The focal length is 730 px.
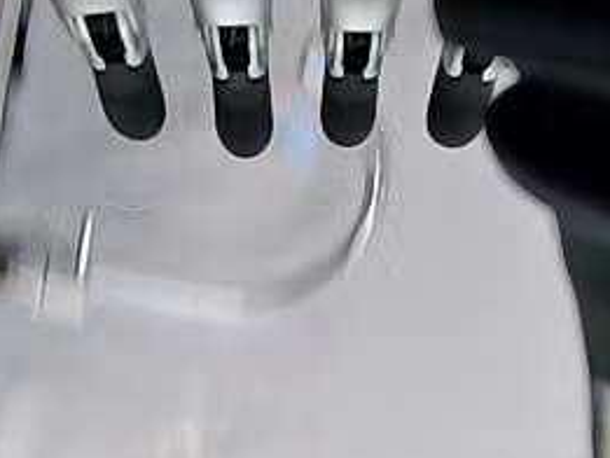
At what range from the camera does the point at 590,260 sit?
0.077 m

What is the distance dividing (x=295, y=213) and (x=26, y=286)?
0.261 m

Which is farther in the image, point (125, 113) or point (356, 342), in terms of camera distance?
point (356, 342)

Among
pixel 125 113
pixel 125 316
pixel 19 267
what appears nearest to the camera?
pixel 125 113

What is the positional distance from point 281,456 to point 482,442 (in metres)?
0.227

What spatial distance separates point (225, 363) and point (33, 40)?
0.340 meters

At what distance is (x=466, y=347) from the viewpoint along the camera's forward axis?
30.06 inches

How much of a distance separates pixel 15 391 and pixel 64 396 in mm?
44

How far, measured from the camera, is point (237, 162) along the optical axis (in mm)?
685

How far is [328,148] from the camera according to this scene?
694mm

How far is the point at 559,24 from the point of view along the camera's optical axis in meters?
0.063

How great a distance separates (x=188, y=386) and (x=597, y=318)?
2.248 ft

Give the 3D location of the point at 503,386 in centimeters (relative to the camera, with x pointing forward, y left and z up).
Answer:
(78.1, -21.8, -17.5)

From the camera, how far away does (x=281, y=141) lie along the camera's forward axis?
2.252 ft

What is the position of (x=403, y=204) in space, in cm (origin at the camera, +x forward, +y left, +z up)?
(71.6, -9.6, 2.3)

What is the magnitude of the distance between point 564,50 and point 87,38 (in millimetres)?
113

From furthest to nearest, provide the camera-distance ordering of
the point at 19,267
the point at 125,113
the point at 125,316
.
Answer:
the point at 125,316, the point at 19,267, the point at 125,113

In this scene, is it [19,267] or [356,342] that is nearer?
[19,267]

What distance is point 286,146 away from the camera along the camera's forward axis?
688 millimetres

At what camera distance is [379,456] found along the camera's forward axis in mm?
785

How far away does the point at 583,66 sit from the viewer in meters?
0.063

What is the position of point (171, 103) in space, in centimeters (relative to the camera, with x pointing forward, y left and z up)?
(66.3, 11.8, 10.9)
